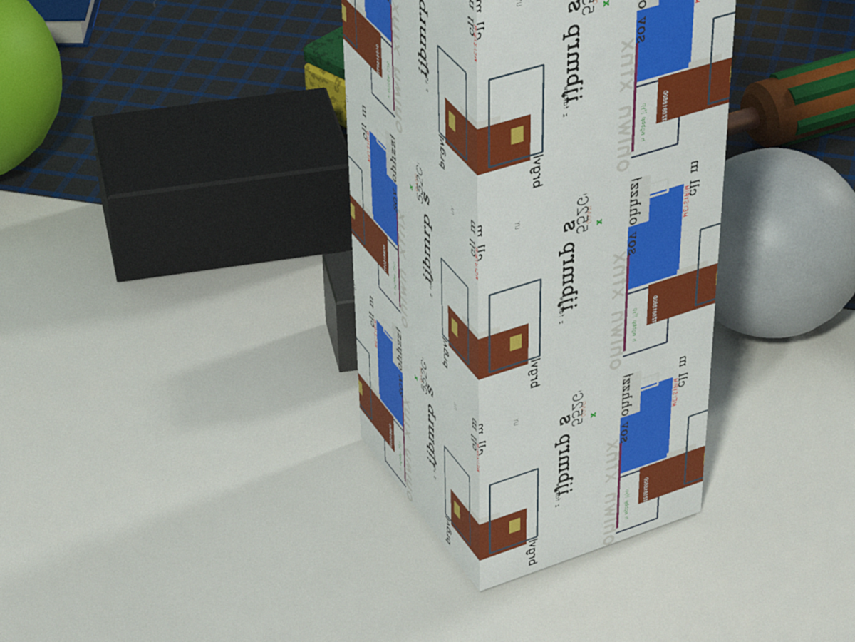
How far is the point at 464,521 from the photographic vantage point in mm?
612

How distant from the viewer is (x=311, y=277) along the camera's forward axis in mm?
736

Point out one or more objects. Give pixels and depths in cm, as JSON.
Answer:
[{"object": "ball", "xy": [784, 244], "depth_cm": 66.8}]

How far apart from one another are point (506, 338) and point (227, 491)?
0.390ft

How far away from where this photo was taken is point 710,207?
58.0 cm

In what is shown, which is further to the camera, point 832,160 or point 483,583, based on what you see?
point 832,160

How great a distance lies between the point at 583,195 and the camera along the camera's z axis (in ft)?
1.831

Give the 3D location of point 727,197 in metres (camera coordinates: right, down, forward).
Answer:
(0.087, -0.036, 0.677)

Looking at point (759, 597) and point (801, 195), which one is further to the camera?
point (801, 195)

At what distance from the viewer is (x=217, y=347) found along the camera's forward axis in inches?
27.84

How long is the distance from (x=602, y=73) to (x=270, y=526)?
17.3 centimetres

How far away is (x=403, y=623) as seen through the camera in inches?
23.95

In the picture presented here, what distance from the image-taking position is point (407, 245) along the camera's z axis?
0.593m

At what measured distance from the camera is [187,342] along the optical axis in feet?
2.327

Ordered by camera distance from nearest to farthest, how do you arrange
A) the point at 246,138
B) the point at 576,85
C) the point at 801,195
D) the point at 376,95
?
the point at 576,85 < the point at 376,95 < the point at 801,195 < the point at 246,138

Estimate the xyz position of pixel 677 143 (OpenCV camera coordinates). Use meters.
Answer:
(0.061, -0.043, 0.563)

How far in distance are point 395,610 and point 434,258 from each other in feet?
0.323

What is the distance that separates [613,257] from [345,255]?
0.145 m
